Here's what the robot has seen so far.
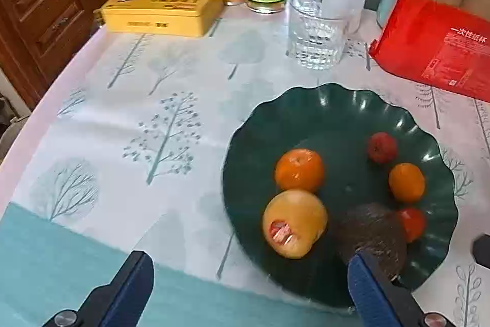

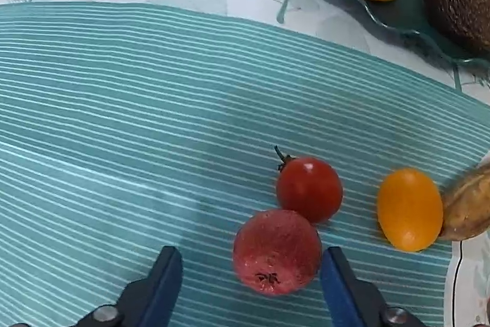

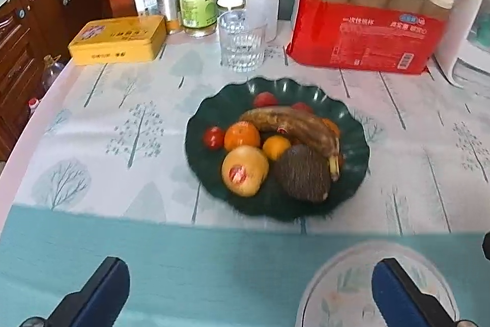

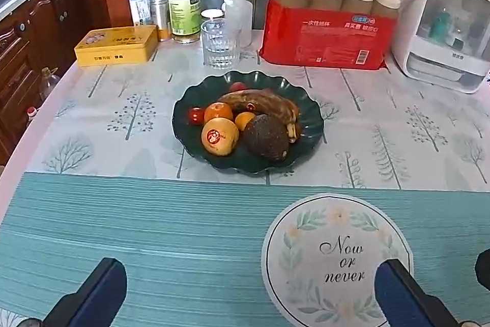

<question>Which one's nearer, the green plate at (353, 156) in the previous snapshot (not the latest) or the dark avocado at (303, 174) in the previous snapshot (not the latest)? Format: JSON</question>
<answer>{"answer": "dark avocado"}</answer>
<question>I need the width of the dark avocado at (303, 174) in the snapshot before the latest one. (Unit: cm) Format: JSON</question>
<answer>{"answer_cm": 6.0}</answer>
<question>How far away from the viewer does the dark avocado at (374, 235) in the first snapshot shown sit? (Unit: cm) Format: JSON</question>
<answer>{"answer_cm": 22.5}</answer>
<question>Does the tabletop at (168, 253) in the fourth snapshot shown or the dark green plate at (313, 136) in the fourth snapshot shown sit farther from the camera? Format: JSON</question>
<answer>{"answer": "dark green plate"}</answer>
